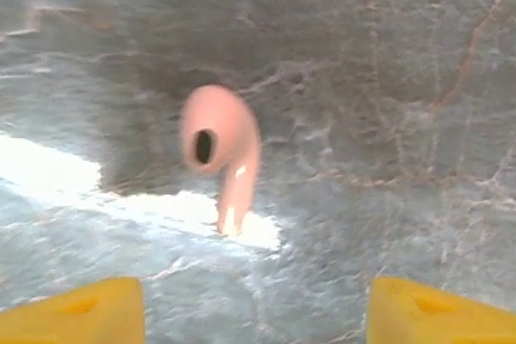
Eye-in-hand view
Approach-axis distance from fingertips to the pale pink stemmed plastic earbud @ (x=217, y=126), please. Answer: 18 millimeters.
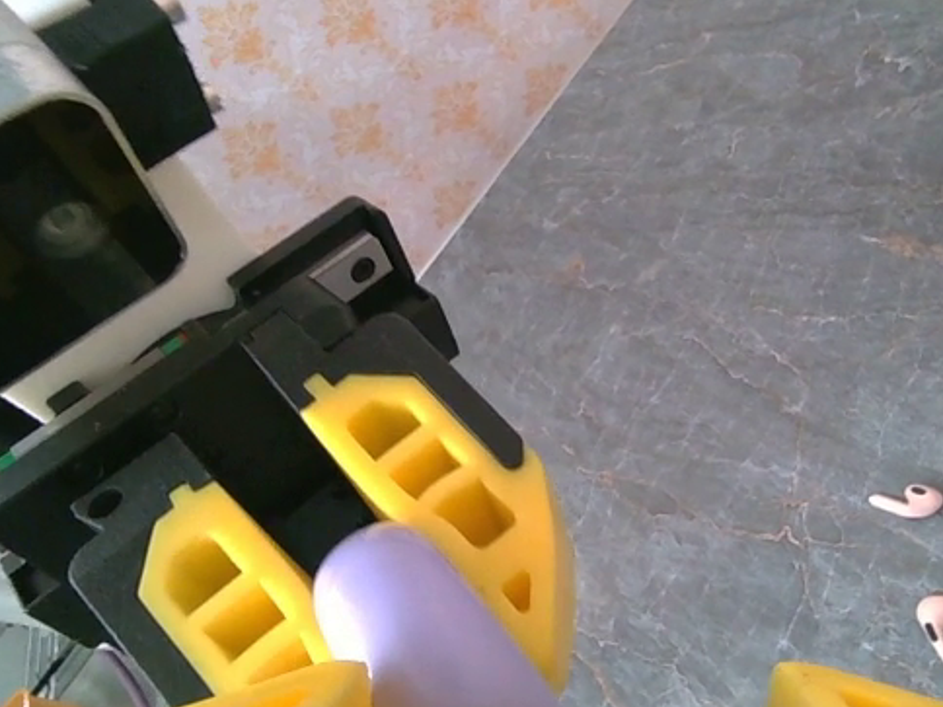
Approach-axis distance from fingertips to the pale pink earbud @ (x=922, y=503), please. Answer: 213 millimeters.
